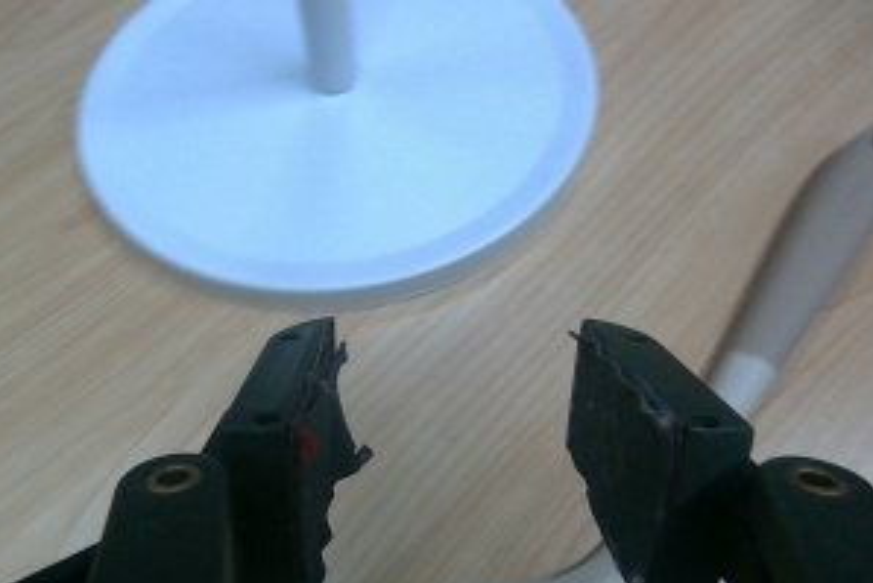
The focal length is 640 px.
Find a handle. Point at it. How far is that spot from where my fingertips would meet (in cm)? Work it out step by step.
Where the fingertips would meet: pixel (452, 394), depth ≈ 11.4 cm
Handle: pixel (836, 212), depth ≈ 22.8 cm
Forward = object depth − fingertip depth = 22.8 − 11.4 = 11.4 cm
Right of the fingertips ≈ 14.8 cm
Down from the fingertips ≈ -5.8 cm
Distance = √(forward² + right² + down²) = √(11.4² + 14.8² + (-5.8)²) = 19.6 cm
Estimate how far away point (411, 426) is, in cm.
20.1
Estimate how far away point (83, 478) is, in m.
0.199
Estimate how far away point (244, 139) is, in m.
0.249
